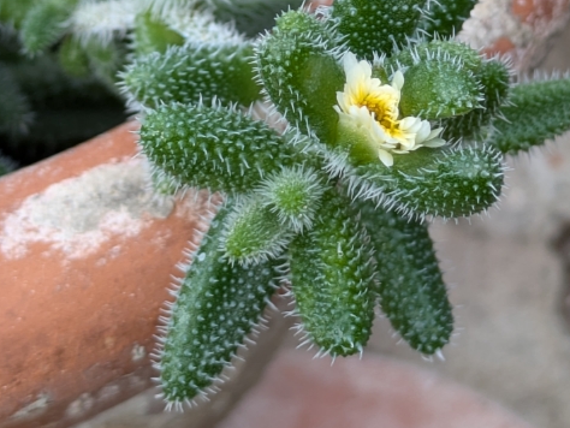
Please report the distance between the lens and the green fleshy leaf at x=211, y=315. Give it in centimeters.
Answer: 15.5 cm
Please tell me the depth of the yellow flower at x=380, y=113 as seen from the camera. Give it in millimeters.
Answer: 150 mm
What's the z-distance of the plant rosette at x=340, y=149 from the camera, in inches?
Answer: 6.0 in
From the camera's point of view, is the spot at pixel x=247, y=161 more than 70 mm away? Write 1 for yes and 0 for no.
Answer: 1
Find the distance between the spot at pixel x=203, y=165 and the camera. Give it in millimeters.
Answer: 149 mm
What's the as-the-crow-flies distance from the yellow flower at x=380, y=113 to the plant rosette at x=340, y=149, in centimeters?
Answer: 0.7 cm
